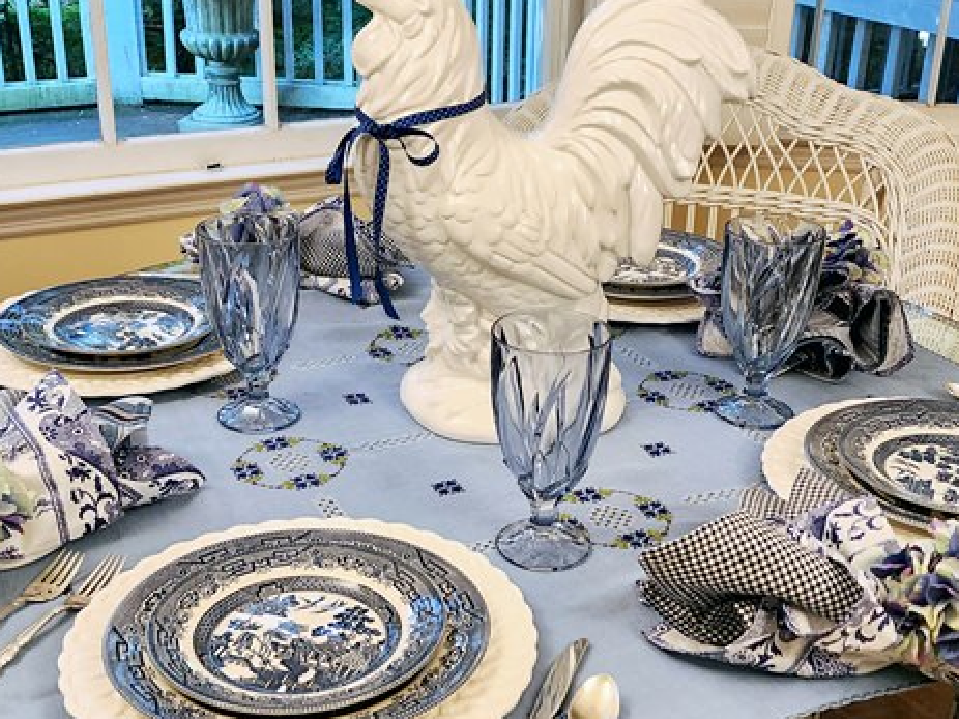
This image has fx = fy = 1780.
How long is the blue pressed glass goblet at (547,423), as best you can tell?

0.19 m

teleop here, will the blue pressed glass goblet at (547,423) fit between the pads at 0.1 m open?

Yes

